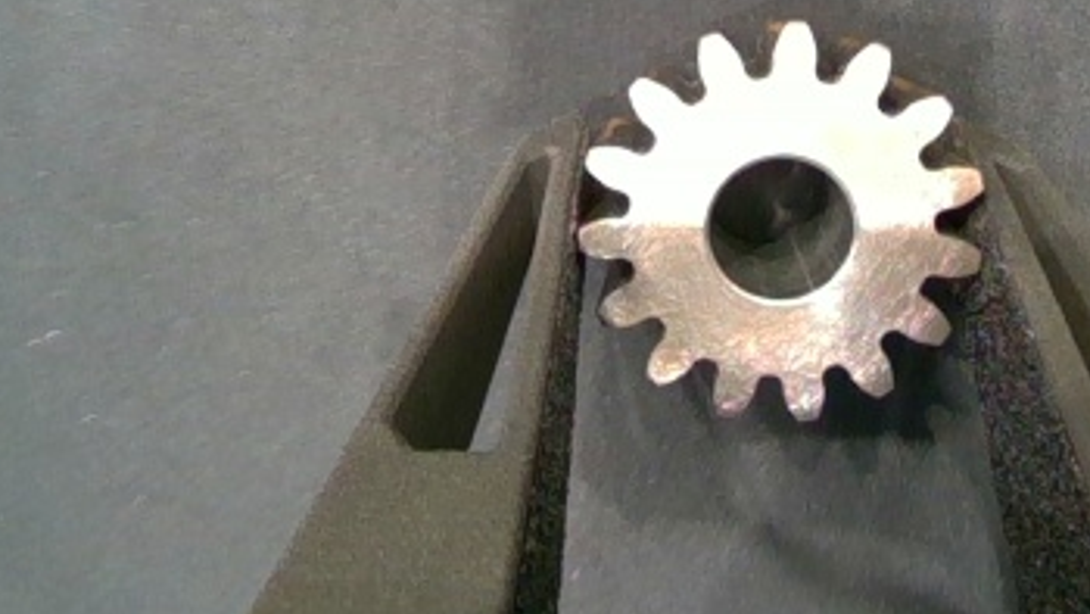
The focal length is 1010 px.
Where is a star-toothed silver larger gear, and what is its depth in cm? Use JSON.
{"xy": [780, 241], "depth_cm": 12.3}
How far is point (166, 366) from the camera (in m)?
0.14
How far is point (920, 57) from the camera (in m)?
0.12
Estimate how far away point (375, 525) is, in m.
0.07
